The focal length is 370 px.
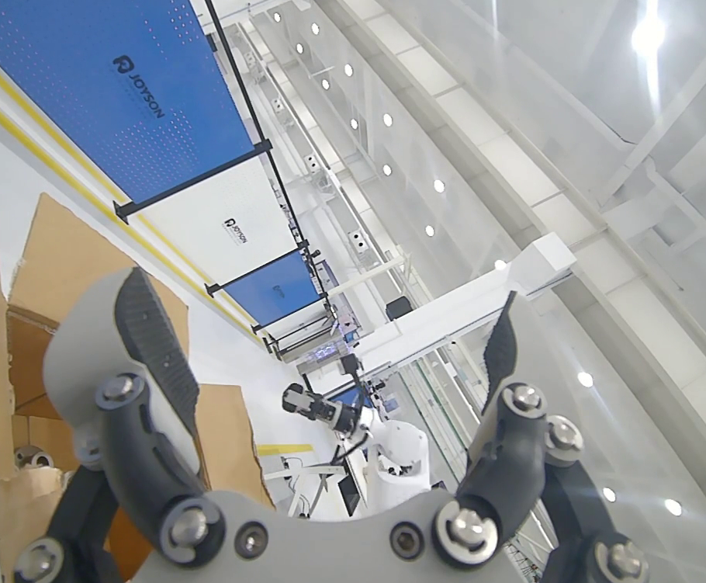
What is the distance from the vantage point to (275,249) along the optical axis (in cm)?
352.7

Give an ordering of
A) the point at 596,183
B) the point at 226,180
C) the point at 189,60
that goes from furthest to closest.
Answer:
1. the point at 596,183
2. the point at 226,180
3. the point at 189,60

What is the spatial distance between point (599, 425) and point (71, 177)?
6576 mm

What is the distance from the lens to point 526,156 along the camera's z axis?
531.6 centimetres

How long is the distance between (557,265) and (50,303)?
5203 millimetres

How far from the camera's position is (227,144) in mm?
2397

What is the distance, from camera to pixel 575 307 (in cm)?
569.6

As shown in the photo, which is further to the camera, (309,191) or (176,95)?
(309,191)

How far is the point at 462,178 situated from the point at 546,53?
80.99 inches

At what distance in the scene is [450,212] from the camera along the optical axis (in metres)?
6.582

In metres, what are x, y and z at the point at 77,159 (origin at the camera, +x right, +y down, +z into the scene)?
(-1.626, -0.781, 2.018)

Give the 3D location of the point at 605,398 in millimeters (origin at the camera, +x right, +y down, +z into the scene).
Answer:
(3561, 1514, 5383)

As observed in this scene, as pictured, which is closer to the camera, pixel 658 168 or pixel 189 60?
pixel 189 60

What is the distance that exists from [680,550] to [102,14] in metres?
7.897

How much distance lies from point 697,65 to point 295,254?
4.049 metres

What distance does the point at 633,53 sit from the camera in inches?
141.70

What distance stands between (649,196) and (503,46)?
262.1 centimetres

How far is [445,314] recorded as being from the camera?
18.409 ft

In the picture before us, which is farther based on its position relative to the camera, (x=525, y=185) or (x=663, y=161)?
(x=525, y=185)

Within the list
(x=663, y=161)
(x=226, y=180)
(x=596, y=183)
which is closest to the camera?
(x=226, y=180)

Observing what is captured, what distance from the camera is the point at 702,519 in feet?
15.527

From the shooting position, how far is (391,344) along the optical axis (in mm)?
5686

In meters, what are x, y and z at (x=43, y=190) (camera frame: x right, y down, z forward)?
(-1.560, -0.507, 1.701)
